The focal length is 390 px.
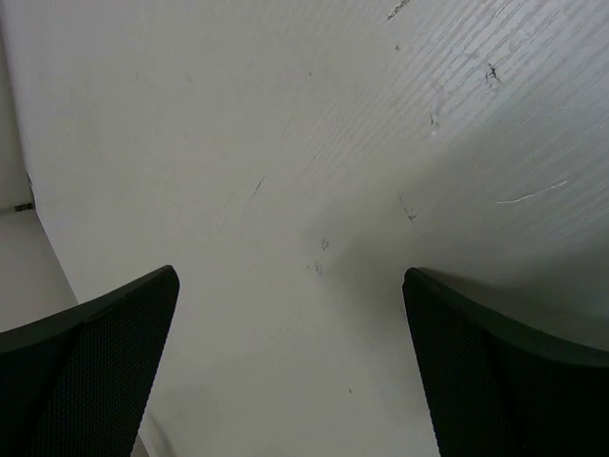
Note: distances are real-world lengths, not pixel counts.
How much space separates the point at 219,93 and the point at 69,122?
0.312 meters

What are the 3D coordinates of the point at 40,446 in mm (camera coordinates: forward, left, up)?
(75, 52, -43)

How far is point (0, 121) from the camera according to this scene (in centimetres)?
69.7

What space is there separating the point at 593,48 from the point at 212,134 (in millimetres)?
174

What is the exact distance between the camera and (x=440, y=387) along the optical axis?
11.2 cm

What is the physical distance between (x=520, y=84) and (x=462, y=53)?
0.018 m

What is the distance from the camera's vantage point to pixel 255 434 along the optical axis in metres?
0.305

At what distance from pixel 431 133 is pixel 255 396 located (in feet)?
0.770

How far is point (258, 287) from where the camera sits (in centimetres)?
23.0

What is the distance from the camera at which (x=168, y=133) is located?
0.254 metres

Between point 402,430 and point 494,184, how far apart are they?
12.3 cm

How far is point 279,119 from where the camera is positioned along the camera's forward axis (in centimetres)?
17.0

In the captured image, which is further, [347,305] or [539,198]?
[347,305]

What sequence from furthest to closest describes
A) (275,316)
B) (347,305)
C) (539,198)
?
(275,316) > (347,305) > (539,198)

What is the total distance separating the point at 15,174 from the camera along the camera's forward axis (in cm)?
82.2

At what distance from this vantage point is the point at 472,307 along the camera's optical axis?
102 millimetres

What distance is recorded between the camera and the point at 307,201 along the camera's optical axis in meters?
0.173

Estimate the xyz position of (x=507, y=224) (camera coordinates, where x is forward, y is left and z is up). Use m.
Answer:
(0.112, -0.060, 0.001)

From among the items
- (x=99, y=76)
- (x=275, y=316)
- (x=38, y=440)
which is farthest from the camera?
(x=99, y=76)

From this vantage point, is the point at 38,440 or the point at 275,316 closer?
the point at 38,440

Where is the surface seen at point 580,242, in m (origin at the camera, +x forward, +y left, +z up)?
(0.099, -0.072, -0.004)

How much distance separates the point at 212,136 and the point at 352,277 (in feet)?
0.371

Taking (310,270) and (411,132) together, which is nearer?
(411,132)
